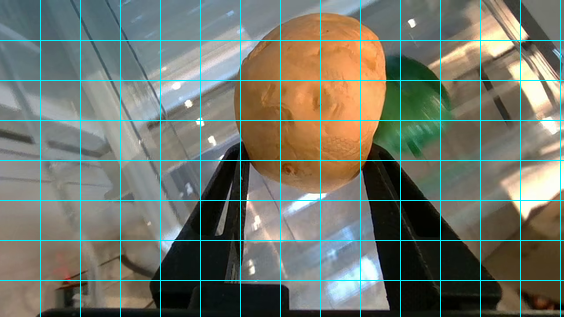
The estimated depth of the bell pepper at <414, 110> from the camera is twenty-two centimetres.
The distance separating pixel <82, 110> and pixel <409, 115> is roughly twenty-eight centimetres.
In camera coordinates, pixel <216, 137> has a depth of thirty centimetres.
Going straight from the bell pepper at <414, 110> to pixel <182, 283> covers twenty-one centimetres.
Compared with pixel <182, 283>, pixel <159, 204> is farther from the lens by seventeen centimetres.
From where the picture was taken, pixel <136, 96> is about twenty-seven centimetres away.
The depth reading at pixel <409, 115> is twenty-two centimetres.
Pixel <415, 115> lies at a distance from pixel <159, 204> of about twenty-two centimetres.
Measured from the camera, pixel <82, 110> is twenty-five centimetres away.
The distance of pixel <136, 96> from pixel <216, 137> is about eight centimetres.
